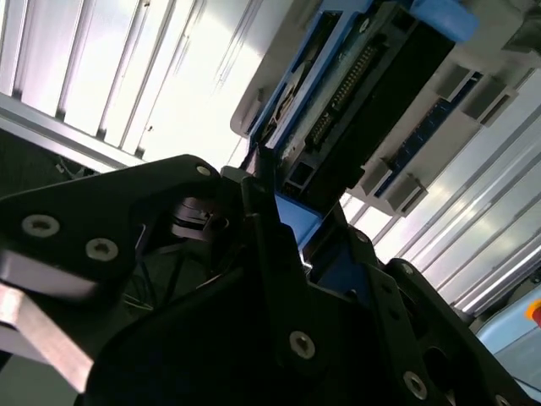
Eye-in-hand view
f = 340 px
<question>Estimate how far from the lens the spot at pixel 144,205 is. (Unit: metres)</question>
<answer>About 0.090 m from the camera.</answer>
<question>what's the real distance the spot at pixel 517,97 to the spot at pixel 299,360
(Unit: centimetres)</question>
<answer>It comes to 36.0 cm.</answer>
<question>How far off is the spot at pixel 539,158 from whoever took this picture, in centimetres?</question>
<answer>It's 34.3 cm away.</answer>
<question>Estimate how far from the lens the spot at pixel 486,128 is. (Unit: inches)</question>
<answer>About 12.9 in.</answer>
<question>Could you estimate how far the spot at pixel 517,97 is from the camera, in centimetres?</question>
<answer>The camera is 31.2 cm from the spot at pixel 517,97.</answer>
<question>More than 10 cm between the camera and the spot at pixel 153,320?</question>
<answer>no</answer>
